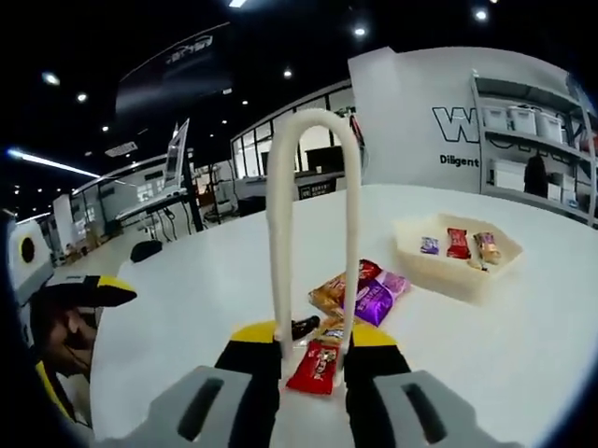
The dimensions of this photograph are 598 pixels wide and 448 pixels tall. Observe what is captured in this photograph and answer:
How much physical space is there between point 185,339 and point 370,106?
285.2 cm

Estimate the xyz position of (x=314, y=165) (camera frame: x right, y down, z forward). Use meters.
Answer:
(0.102, -1.334, 3.599)

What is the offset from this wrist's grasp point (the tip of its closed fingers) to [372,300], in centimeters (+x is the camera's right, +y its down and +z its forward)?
(4.4, 0.2, 3.3)

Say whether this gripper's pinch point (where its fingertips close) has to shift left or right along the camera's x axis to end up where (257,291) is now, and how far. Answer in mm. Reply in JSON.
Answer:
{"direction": "left", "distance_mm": 71}

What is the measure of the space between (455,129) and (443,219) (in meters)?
2.27

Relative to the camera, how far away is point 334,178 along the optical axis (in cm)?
229.1

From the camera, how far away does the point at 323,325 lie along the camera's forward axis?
0.15 meters

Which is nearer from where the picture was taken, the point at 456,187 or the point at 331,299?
the point at 331,299

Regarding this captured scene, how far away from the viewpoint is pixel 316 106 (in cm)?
328.9

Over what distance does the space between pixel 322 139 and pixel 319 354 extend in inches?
153.70

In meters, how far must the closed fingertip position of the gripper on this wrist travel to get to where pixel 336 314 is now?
0.04

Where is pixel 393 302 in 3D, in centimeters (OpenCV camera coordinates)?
(7.7, 6.1, 15.9)

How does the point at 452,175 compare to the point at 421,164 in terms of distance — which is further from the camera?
the point at 421,164

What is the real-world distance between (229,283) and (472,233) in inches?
15.22

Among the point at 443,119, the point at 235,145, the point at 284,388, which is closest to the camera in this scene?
the point at 284,388

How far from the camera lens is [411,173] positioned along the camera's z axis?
7.175 ft

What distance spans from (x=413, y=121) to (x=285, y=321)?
265.7 cm

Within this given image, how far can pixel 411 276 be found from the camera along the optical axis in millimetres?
200

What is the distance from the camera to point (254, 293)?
0.21 m

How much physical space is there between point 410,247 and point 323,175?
6.853 ft

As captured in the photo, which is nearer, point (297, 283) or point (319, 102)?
point (297, 283)

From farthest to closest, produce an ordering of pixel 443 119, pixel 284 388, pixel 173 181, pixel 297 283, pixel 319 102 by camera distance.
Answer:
pixel 319 102 > pixel 443 119 > pixel 173 181 > pixel 297 283 > pixel 284 388

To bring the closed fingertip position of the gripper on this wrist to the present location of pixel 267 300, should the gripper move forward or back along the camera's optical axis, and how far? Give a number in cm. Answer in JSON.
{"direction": "forward", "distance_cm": 7.2}

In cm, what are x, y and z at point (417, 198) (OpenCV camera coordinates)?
(37.6, -12.9, 60.4)

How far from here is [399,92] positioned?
71.03 inches

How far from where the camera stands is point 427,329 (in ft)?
0.42

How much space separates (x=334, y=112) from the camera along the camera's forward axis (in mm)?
3106
